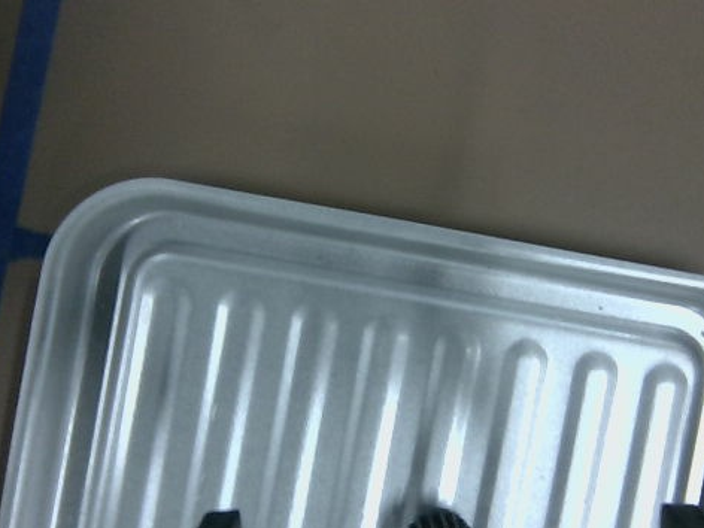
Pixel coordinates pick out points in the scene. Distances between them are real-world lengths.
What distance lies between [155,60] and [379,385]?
11.2 cm

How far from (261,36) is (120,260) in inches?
2.95

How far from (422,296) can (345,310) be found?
2.3cm

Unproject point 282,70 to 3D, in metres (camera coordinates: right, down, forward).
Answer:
(-0.020, -0.055, 0.200)

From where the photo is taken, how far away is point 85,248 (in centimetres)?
19.6

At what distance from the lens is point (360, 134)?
201 millimetres

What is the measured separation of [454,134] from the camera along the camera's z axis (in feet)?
0.657

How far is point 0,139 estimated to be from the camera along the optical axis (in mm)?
201

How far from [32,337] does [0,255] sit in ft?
0.086

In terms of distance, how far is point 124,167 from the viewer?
0.659 ft

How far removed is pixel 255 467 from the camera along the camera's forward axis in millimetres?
201

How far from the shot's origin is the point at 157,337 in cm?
20.0

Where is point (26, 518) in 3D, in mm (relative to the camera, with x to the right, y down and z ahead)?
(-91, 71, 198)

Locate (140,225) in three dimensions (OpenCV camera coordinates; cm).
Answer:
(-5.9, -1.1, 19.9)

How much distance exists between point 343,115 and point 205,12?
48 mm

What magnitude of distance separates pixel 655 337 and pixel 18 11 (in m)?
0.204

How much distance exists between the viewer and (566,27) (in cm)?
20.0

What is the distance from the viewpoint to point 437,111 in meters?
0.200
